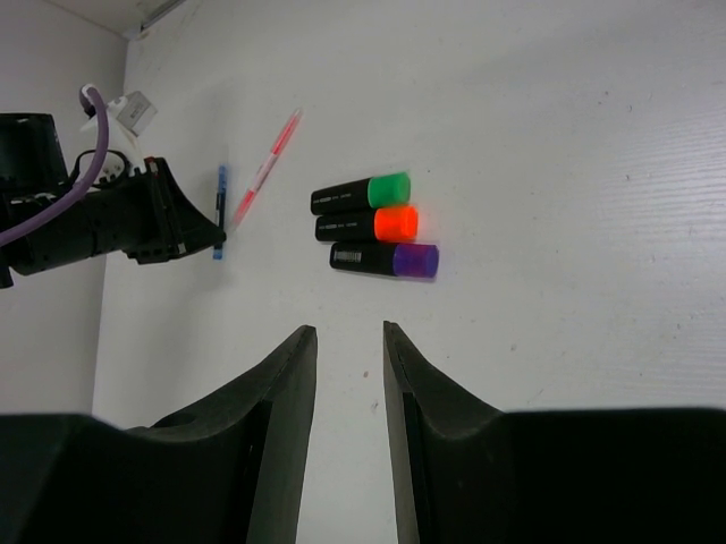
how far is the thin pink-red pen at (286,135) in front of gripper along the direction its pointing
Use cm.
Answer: 33.1 centimetres
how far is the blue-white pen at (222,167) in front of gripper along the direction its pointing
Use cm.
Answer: 36.4 centimetres
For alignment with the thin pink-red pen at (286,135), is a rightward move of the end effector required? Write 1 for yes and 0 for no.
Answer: 0
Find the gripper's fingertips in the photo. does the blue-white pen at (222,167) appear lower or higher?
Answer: higher
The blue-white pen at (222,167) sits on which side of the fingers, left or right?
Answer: left
